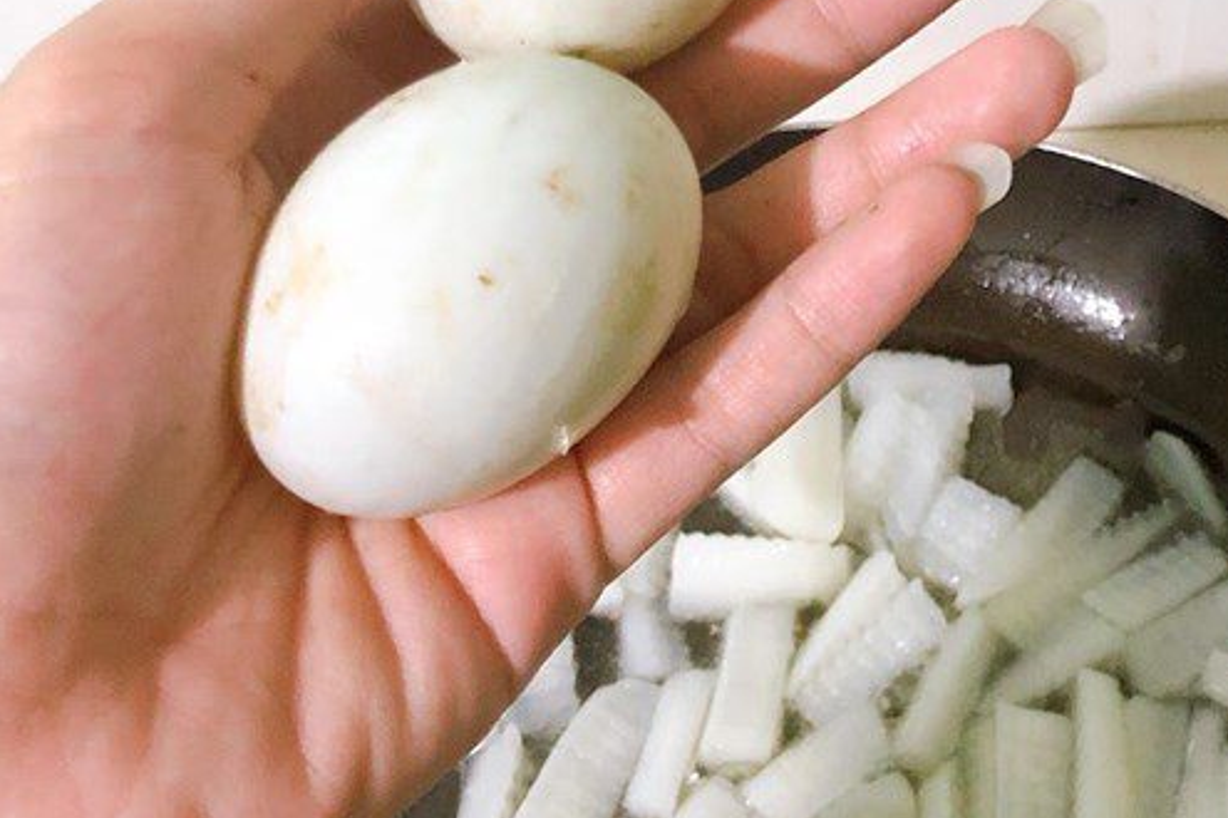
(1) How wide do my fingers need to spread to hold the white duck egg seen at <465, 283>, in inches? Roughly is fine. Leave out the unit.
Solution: 2
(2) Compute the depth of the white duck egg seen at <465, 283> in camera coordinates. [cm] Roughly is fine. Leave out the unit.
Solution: 34
